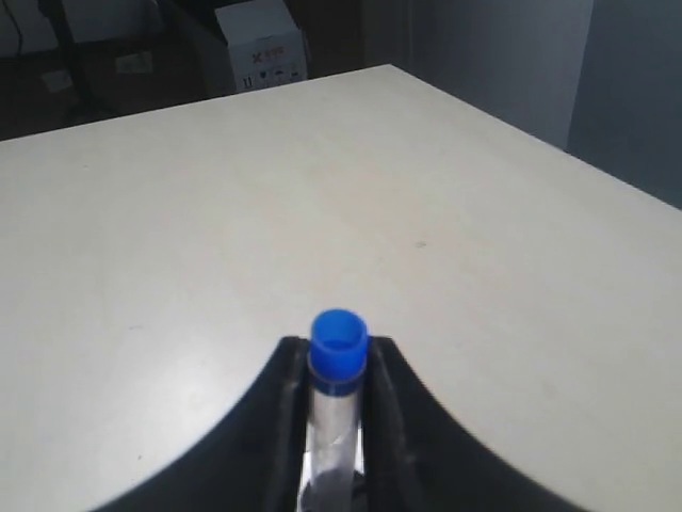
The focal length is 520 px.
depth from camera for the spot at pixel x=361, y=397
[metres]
0.109 metres
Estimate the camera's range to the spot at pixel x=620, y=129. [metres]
0.818 metres
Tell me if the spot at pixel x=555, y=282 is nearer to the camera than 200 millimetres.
no
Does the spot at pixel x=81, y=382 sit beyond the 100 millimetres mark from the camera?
yes
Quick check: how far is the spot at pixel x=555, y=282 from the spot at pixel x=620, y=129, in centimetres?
58.4 centimetres
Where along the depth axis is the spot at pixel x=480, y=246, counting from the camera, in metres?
0.386 metres
